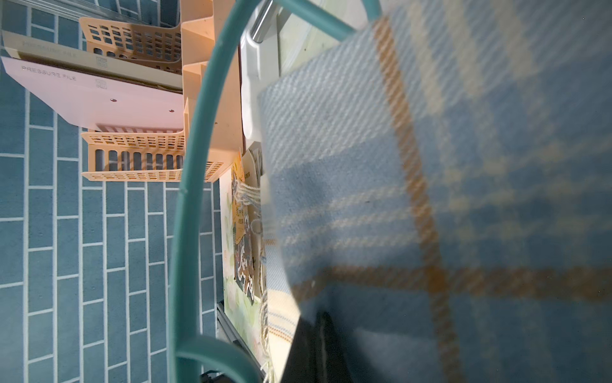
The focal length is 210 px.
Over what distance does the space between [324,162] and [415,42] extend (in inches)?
1.74

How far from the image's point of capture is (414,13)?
2.56 inches

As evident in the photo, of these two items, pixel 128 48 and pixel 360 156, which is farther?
pixel 128 48

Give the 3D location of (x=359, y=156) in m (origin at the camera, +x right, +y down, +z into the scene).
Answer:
(0.018, -0.014, 0.075)

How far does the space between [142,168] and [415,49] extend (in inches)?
27.15

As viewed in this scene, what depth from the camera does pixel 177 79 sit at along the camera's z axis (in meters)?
0.410

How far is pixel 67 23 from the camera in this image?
1.694 feet

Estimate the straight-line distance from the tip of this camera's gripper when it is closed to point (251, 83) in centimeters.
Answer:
25.3

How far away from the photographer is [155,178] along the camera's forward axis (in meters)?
0.558

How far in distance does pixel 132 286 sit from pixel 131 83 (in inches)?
18.06

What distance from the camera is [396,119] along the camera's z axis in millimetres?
70

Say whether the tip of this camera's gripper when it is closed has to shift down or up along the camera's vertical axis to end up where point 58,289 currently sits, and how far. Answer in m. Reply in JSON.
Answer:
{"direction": "down", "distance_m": 0.138}

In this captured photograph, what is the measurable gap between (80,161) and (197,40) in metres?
0.399

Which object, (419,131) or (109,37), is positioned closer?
(419,131)

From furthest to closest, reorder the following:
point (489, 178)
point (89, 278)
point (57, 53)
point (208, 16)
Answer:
point (89, 278) > point (208, 16) > point (57, 53) > point (489, 178)

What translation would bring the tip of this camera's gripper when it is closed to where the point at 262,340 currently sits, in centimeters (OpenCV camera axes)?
(-7.4, 15.8, 24.6)

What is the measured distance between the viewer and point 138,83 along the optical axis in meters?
0.379

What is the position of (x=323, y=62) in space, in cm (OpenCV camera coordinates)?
(0.5, -4.5, 7.7)

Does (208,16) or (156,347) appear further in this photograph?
(156,347)

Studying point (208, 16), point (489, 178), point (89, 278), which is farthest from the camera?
point (89, 278)

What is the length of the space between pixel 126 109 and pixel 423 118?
1.790 ft

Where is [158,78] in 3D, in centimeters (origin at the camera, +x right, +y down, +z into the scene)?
(-27.8, -20.5, 39.5)

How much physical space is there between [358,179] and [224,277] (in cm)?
59.2

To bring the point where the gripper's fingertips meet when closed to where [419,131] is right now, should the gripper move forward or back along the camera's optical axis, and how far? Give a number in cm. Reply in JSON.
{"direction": "back", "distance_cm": 2.9}

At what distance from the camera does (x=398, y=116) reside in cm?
6.9

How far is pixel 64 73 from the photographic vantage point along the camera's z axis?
0.329 metres

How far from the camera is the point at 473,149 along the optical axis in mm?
58
